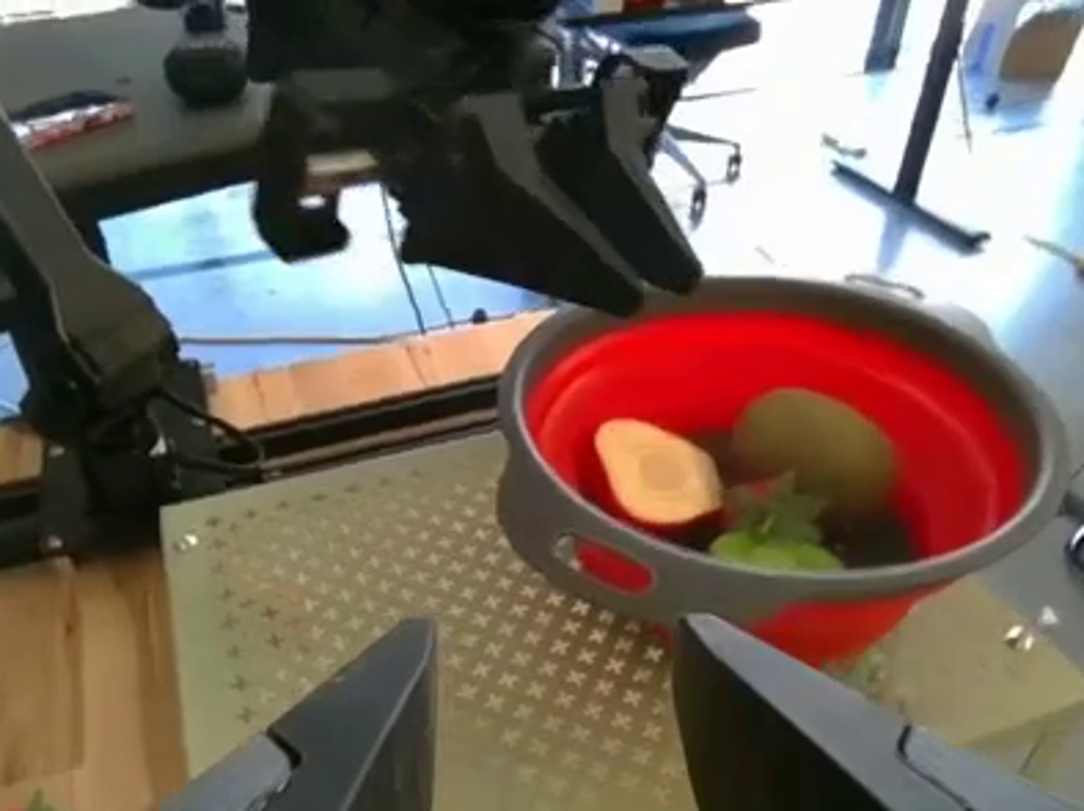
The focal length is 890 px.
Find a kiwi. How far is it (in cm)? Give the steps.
Pixel: (801, 435)
Endpoints: (738, 423), (895, 475)
Span in pixels = √((895 - 738)² + (475 - 423)²) = 165 px
Physical span ≈ 6.6 cm
Distance = focal length · physical span / span in pixels = 890 · 6.6 / 165 = 35.6 cm
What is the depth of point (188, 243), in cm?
303.9
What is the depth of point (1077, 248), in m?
2.78
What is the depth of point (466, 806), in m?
0.29
